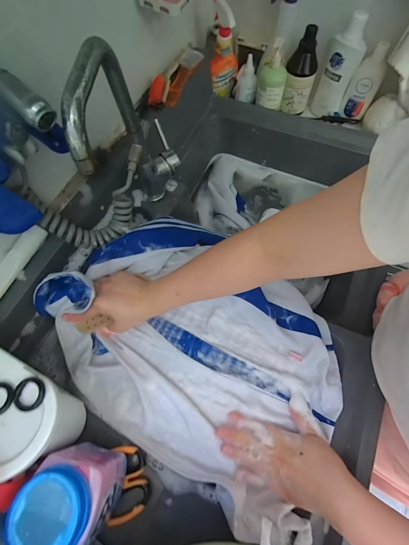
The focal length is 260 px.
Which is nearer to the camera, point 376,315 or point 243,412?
point 243,412

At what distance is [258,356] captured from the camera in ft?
1.473

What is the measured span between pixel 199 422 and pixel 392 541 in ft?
0.807

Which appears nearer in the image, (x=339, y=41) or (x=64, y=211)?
(x=64, y=211)

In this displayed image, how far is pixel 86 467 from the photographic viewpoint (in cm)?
29.7

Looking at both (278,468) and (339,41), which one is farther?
(339,41)

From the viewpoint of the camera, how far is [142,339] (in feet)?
1.537

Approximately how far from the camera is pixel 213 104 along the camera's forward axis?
781 millimetres

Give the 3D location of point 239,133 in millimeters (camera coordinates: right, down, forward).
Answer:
(105, -419, 789)

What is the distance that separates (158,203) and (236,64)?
0.515 m

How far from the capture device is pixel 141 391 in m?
0.425

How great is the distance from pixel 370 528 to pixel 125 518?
0.958 ft

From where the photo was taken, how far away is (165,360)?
0.449 m

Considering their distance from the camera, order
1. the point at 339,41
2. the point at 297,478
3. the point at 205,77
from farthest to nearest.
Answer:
the point at 205,77, the point at 339,41, the point at 297,478

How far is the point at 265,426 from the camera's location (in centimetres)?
38.9

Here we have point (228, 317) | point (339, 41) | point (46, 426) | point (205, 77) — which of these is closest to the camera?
point (46, 426)

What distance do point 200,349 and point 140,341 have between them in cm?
10.9

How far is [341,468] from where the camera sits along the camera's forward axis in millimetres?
321

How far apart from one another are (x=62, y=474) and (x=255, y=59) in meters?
1.014

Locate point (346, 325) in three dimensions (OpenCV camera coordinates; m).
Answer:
(0.266, 0.099, 0.490)

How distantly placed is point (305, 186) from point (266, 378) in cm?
63.5

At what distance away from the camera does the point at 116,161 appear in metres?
0.543

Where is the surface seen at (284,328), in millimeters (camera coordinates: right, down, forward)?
(138, 96, 452)
